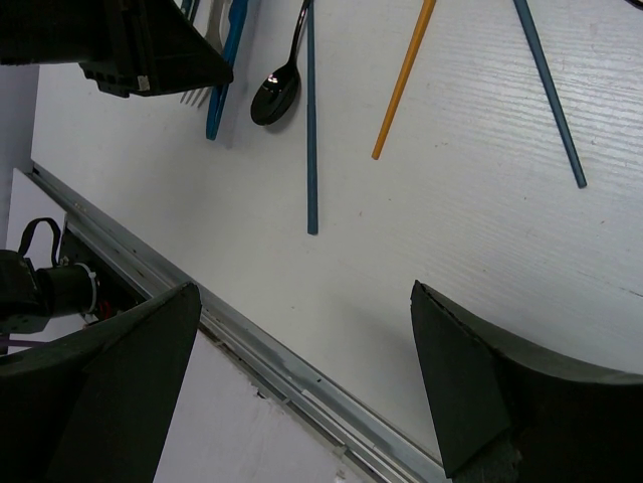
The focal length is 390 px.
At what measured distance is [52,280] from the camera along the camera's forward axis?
1.489 ft

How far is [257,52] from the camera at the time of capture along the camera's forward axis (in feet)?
1.117

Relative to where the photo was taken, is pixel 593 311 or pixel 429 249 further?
pixel 429 249

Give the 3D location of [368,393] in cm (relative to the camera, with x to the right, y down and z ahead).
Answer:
(3.6, 11.3, 30.3)

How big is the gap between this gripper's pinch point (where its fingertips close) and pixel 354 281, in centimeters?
15.7

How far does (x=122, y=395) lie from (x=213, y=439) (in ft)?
1.170

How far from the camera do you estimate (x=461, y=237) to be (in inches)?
10.05

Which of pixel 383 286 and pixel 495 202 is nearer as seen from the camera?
pixel 495 202

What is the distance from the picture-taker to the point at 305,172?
1.052ft

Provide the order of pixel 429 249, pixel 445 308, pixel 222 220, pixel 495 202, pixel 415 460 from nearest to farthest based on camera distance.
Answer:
pixel 445 308
pixel 495 202
pixel 429 249
pixel 415 460
pixel 222 220

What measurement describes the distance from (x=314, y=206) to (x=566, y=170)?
0.566 ft

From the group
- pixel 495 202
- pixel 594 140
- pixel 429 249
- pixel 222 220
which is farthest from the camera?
pixel 222 220

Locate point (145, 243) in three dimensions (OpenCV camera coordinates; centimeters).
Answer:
(-20.7, -0.5, 46.0)

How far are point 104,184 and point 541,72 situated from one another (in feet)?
1.596

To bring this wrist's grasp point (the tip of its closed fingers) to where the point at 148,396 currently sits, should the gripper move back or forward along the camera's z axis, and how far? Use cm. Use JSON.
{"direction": "back", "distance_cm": 4.4}

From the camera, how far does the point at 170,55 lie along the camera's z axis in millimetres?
282

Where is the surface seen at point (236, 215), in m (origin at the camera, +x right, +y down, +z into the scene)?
(-0.080, -0.030, 0.368)

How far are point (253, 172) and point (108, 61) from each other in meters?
0.138

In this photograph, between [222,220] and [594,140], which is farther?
[222,220]

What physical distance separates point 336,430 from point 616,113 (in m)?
0.293

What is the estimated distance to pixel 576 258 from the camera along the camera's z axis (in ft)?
0.723

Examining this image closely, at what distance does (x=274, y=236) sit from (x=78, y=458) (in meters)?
0.273

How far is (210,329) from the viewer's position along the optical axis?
40.5 centimetres

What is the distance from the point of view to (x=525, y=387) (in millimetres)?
67

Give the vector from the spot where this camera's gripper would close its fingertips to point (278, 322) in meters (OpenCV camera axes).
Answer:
(-0.032, 0.049, 0.199)

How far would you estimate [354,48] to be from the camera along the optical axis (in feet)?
0.947

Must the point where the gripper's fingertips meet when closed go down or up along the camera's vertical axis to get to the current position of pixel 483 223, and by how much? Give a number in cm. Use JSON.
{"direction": "up", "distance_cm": 3.1}
